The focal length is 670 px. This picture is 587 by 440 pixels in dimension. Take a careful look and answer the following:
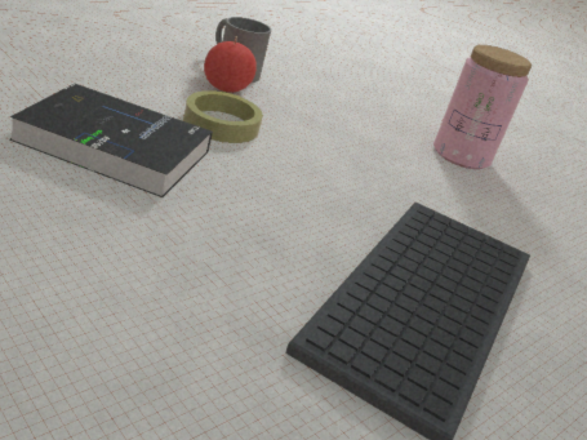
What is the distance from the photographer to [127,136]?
681mm

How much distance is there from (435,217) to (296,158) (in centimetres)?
18.0

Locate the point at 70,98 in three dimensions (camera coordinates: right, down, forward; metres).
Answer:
(-0.249, -0.135, 0.720)

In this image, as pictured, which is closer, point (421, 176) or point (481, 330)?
point (481, 330)

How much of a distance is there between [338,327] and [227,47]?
0.486 meters

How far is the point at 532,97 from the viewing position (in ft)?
4.079

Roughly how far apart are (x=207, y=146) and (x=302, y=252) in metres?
0.192

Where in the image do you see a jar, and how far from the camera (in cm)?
(481, 106), 84.4 cm

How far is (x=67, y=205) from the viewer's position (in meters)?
0.600

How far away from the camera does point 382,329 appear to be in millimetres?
545

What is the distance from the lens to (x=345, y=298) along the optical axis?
563mm

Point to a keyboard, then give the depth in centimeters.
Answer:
(416,321), 56.1 centimeters

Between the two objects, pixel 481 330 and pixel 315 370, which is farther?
pixel 481 330

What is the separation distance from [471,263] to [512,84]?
0.281m

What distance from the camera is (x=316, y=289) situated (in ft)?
1.941

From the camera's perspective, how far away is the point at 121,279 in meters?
0.536

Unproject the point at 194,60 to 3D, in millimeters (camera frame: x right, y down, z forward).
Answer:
(-151, -243, 991)

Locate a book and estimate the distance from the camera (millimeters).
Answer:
(112, 138), 669 millimeters

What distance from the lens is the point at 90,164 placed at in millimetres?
657
